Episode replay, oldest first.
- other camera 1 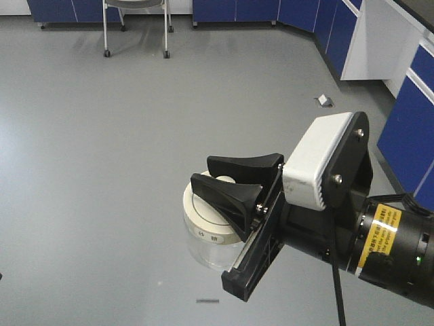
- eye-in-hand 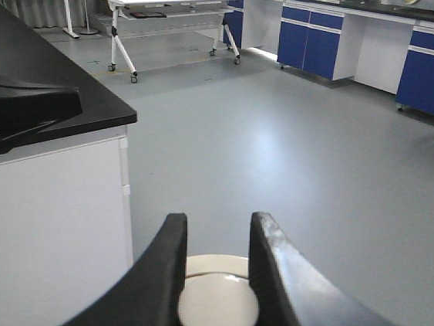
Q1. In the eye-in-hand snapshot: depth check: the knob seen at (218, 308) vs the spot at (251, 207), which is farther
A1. the spot at (251, 207)

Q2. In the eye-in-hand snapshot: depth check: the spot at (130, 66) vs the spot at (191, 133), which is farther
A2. the spot at (130, 66)

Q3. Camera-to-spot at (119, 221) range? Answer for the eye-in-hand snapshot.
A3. 1.12 m

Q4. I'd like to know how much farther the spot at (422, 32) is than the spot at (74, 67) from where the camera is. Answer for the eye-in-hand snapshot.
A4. 1.51 m

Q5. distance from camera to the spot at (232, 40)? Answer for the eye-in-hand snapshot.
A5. 4.31 m

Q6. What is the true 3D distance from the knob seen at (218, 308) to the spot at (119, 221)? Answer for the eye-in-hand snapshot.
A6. 1.07 m

